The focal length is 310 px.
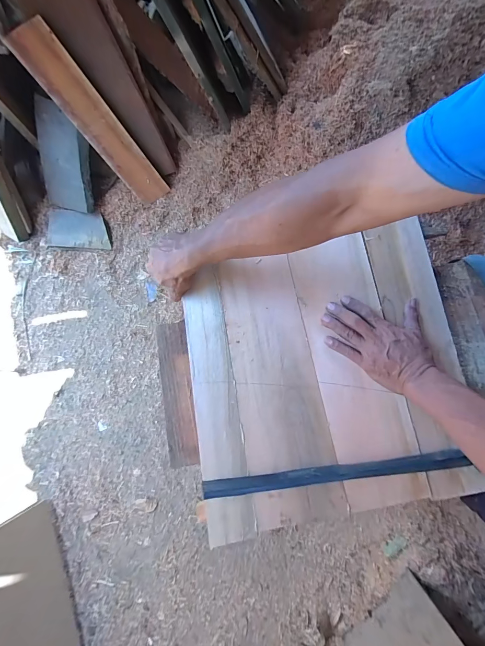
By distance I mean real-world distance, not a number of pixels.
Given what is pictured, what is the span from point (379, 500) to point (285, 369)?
0.224 meters

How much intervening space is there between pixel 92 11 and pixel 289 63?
55.4 centimetres

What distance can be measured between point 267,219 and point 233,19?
717 mm

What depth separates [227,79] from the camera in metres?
0.792

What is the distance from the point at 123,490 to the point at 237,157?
43.86 inches

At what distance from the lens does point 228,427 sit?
0.480m

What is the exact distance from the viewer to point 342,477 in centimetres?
45.3

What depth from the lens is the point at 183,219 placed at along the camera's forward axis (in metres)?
1.084

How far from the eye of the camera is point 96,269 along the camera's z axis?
3.631 ft

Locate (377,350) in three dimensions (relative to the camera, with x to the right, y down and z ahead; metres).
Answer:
(0.197, 0.037, 0.438)

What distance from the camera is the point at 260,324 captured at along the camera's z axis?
0.494 meters

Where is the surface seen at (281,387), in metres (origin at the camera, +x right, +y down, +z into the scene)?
(0.062, 0.094, 0.478)

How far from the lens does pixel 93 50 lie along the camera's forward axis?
2.628ft

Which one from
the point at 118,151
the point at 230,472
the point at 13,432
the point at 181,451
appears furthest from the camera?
the point at 13,432

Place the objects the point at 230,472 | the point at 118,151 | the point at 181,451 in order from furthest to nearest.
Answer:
the point at 118,151 > the point at 181,451 > the point at 230,472

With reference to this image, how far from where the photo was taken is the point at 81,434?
1.046m

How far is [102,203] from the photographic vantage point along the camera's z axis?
1079 mm

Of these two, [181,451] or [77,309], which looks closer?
[181,451]

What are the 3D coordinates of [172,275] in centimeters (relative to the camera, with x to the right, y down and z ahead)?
(-10.0, -7.3, 45.0)

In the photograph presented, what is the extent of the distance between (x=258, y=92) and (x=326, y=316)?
0.839 metres

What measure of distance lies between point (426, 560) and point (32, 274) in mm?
1546

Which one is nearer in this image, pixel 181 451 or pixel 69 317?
pixel 181 451

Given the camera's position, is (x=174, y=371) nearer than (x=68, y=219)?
Yes
